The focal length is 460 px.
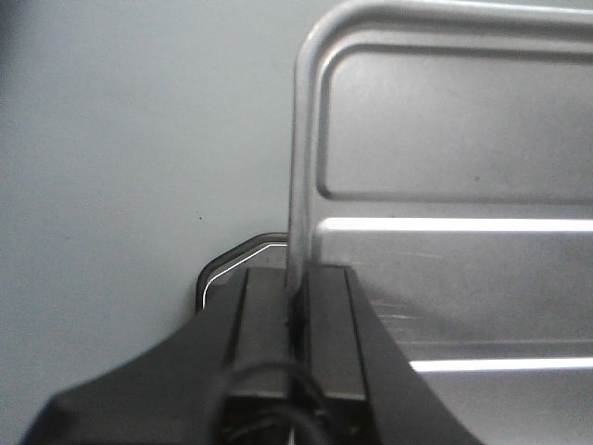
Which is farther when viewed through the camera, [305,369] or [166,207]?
[166,207]

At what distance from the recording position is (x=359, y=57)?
0.127 meters

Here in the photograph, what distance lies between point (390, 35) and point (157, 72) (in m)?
0.847

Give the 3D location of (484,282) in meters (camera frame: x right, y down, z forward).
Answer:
(0.063, 0.025, 0.145)

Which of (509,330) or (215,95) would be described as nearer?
(509,330)

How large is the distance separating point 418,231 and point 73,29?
37.06 inches

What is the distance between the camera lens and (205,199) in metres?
0.954

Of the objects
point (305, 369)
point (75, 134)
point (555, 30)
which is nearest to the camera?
point (305, 369)

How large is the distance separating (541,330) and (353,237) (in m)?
0.071

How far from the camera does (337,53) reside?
0.126 metres

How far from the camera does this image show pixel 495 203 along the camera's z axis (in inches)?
5.55

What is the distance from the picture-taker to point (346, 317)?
0.094m

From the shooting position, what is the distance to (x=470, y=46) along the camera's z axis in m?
0.130

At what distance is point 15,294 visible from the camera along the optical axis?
92.2cm

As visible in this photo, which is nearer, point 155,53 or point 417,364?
point 417,364

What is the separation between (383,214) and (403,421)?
3.20 inches

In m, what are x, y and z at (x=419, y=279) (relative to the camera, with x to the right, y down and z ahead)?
(0.042, 0.024, 0.143)

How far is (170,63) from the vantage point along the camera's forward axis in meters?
0.902

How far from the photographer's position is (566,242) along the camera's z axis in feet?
0.480

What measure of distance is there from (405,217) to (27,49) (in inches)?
37.36

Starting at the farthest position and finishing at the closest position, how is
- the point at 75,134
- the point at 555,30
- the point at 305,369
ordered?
the point at 75,134, the point at 555,30, the point at 305,369

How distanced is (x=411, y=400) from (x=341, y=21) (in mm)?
95

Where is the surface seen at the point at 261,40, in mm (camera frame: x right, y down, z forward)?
(-48, -331, 931)
